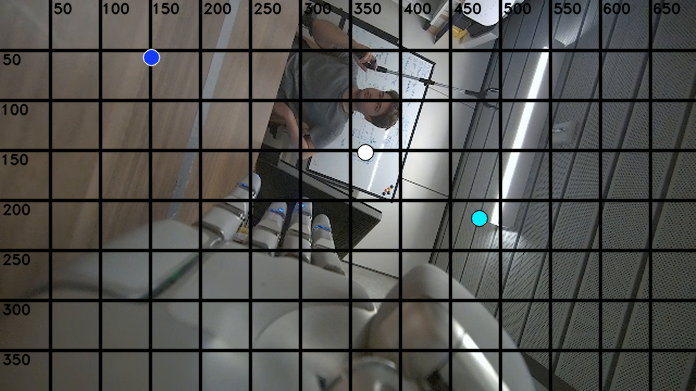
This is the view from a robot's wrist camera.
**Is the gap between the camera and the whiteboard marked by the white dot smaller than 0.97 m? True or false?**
False

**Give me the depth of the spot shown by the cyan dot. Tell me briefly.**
Depth: 1.934 m.

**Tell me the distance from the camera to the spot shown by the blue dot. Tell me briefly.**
Roughly 0.133 m from the viewpoint.

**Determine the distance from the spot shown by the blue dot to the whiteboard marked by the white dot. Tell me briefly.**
Estimated: 1.890 m.

